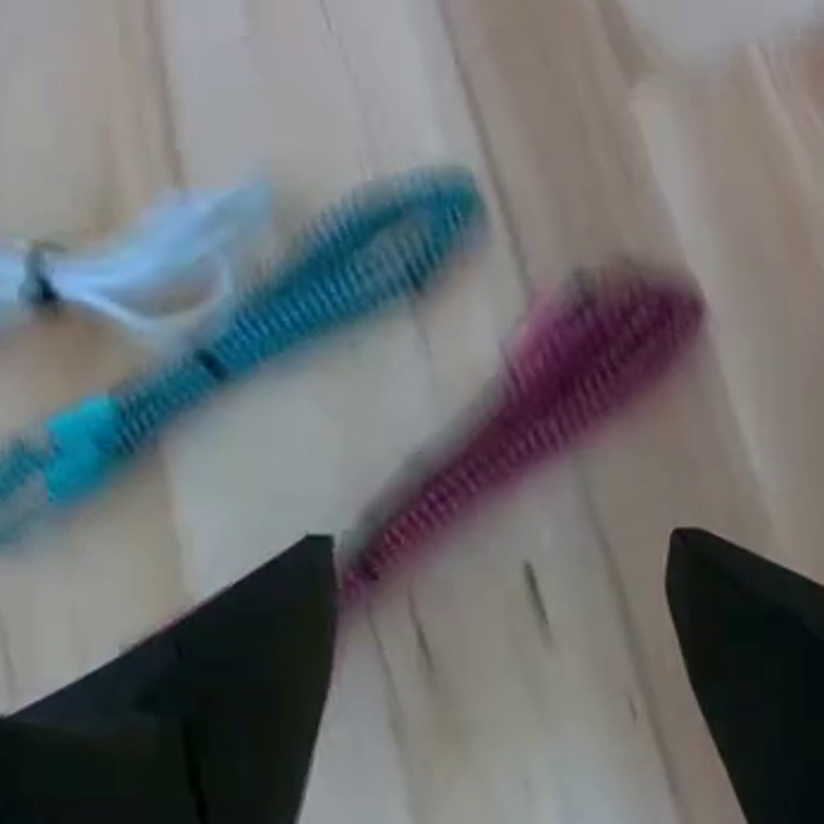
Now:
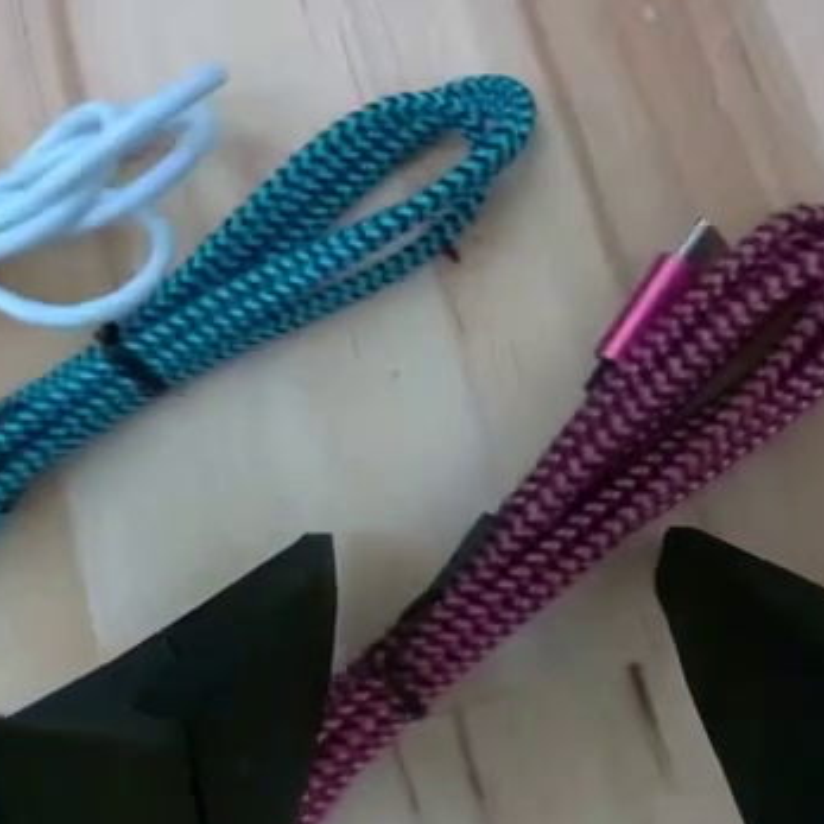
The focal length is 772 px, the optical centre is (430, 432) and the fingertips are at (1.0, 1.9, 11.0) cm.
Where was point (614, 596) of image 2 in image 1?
[511, 512]
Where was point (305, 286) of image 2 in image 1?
[319, 310]
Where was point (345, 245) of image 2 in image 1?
[347, 284]
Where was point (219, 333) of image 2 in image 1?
[264, 338]
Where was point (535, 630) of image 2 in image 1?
[460, 534]
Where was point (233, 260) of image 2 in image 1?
[273, 291]
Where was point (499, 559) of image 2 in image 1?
[434, 485]
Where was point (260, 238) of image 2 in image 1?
[290, 278]
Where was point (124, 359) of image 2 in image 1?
[202, 354]
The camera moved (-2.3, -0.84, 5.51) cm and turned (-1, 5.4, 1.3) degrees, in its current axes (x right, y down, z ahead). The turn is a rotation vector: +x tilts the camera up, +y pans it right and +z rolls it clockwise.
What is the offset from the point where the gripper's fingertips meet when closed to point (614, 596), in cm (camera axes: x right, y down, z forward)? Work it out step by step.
Match in image 1: (511, 512)
Lens distortion: small
Corrected for the turn = (511, 512) rotated by (1, -5.4, -1.3) degrees = (440, 497)
Parallax in x = 440 - 614 = -174 px
Pixels from centre = 440 - 430 = 10 px
Depth = (focal length × move right - pixels from centre × move ahead) / parallax = (772 × (-2.3) - 10 × 5.51) / (-174) = (-1775.6 - 55.1) / (-174) = -1830.7 / (-174) = 10.5 cm
Right of the camera = (x - centre x) × depth / focal length = (614 - 430) × 10.5 / 772 = 2.5 cm
Down from the camera = (y - centre y) × depth / focal length = (596 - 432) × 10.5 / 772 = 2.2 cm
From the fingertips = (right, down, depth) - fingertips = (2.5, 2.2, 10.5) - (1.0, 1.9, 11.0) = (1.5, 0.3, -0.5) cm
Would the fingertips close on that exact spot? yes
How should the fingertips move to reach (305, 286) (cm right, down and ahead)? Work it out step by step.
Match in image 1: (319, 310)
Lens distortion: small
Corrected for the turn = (319, 310) rotated by (1, -5.4, -1.3) degrees = (240, 297)
Parallax in x = 240 - 305 = -65 px
Pixels from centre = 240 - 430 = -190 px
Depth = (focal length × move right - pixels from centre × move ahead) / parallax = (772 × (-2.3) - (-190) × 5.51) / (-65) = (-1775.6 - (-1046.9)) / (-65) = -728.7 / (-65) = 11.2 cm
Right of the camera = (x - centre x) × depth / focal length = (305 - 430) × 11.2 / 772 = -1.8 cm
Down from the camera = (y - centre y) × depth / focal length = (286 - 432) × 11.2 / 772 = -2.1 cm
From the fingertips = (right, down, depth) - fingertips = (-1.8, -2.1, 11.2) - (1.0, 1.9, 11.0) = (-2.8, -4.0, 0.2) cm
Would the fingertips close on that exact spot? no
